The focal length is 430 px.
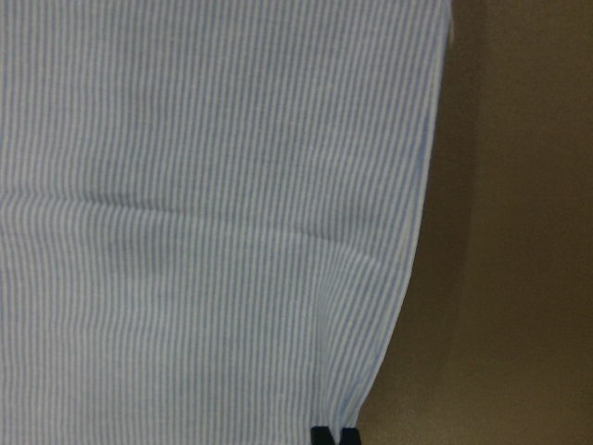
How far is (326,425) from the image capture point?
0.512ft

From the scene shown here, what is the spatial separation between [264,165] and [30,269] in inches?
3.83

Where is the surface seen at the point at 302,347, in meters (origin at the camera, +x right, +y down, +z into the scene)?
(0.002, 0.049, 0.167)

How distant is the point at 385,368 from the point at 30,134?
0.158 metres

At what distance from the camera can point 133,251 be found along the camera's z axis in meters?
0.158

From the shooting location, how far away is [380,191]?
15.4 centimetres

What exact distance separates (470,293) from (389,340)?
3.5 centimetres

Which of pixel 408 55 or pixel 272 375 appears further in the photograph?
pixel 272 375

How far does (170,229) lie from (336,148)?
0.068 m

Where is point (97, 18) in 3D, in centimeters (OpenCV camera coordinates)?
(-6.9, -7.0, 14.7)

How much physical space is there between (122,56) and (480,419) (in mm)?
192

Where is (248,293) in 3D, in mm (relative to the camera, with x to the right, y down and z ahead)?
(-19, 28, 163)

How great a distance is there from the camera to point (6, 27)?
0.146 m

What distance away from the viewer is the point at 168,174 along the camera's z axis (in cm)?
15.7

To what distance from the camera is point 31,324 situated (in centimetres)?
16.6

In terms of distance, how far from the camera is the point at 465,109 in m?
0.151

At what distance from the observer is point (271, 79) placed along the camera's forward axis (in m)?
0.151

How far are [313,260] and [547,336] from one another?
9.4 centimetres

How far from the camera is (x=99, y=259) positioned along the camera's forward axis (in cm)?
16.0
